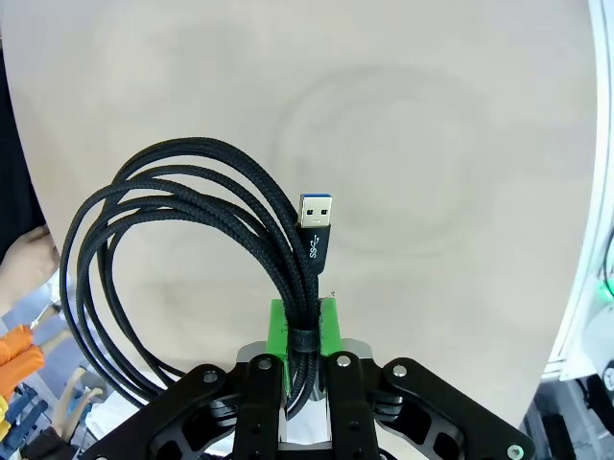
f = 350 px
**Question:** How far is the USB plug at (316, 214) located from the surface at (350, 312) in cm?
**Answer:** Around 22.2 centimetres.

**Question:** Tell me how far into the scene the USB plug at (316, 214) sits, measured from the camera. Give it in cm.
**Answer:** Around 13.4 centimetres.

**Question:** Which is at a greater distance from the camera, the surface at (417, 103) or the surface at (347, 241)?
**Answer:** The surface at (347, 241).

